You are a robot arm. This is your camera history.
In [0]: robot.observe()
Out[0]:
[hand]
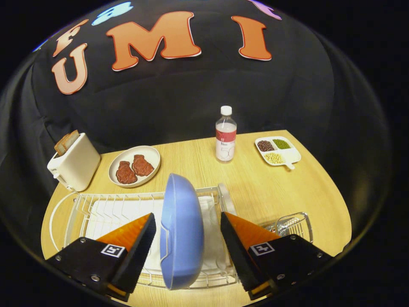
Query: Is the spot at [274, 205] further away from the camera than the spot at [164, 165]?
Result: No.
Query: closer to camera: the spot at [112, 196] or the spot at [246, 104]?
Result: The spot at [112, 196].
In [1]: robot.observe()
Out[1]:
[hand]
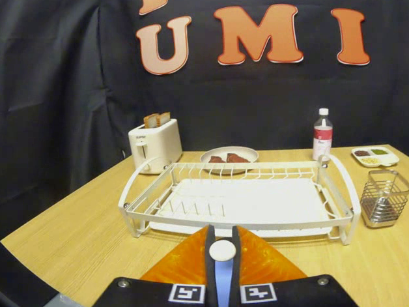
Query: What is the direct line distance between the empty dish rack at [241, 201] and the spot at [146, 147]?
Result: 345 mm.
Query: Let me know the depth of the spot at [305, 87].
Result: 720 mm.
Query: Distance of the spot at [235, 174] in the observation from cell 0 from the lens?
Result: 396 mm.
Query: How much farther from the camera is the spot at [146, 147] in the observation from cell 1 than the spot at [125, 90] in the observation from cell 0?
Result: 202 mm.
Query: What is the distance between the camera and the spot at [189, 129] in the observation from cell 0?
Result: 595 mm.
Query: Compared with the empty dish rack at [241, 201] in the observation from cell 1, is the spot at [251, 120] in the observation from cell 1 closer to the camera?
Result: No.
